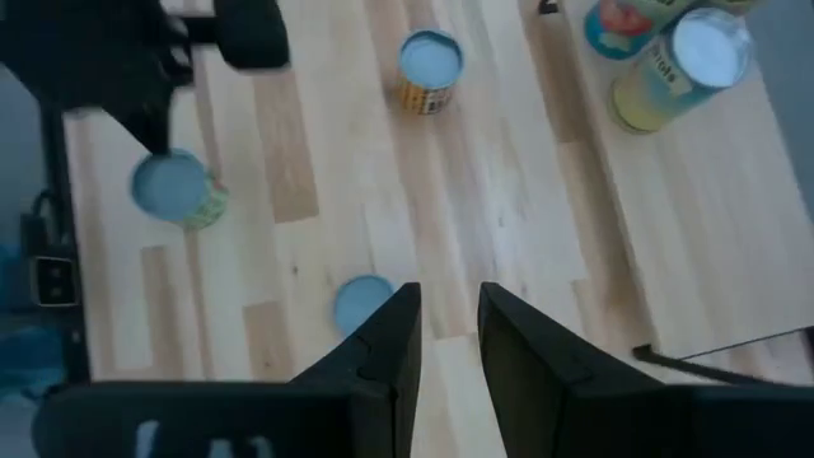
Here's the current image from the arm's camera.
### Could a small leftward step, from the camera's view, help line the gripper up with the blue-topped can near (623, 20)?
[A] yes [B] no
[B]

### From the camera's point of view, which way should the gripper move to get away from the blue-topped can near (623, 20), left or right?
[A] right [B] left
[B]

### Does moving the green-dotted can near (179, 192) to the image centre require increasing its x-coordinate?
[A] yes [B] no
[A]

